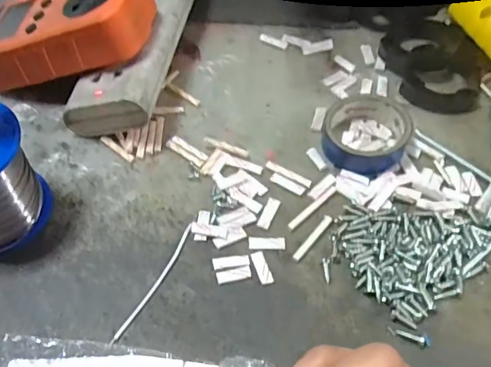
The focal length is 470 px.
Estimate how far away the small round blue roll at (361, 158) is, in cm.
30.5
